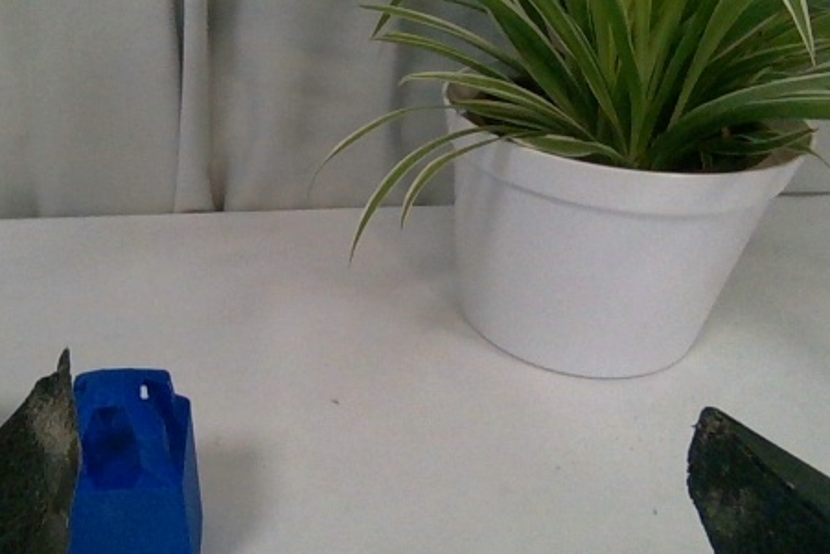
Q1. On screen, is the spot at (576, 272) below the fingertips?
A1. no

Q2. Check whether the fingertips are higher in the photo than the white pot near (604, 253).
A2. no

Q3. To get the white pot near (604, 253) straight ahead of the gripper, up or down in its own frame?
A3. down

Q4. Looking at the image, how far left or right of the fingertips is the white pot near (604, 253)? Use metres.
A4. 0.134 m right

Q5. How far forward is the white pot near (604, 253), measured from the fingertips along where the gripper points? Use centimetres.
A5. 23.3 cm

